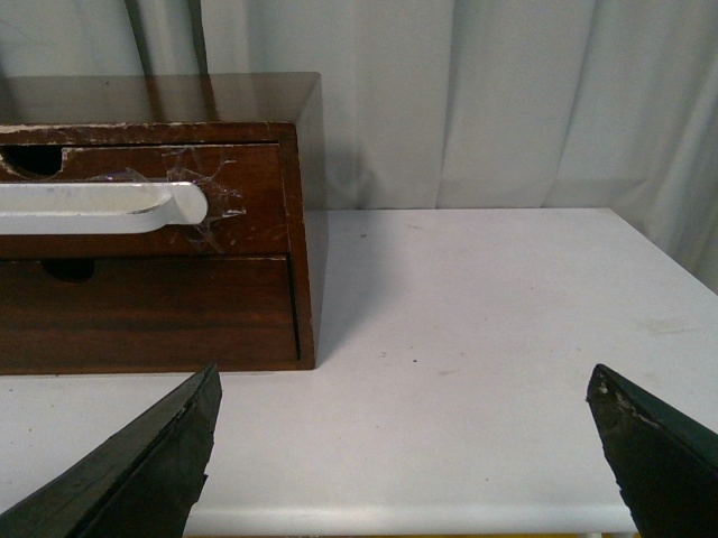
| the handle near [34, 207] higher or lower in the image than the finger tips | Higher. |
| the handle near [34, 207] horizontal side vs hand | Left. |
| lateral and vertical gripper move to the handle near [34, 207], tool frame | 22.6 cm left, 4.0 cm down. |
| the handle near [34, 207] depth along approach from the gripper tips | 20.2 cm. |
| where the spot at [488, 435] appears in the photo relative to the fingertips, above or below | Below. |
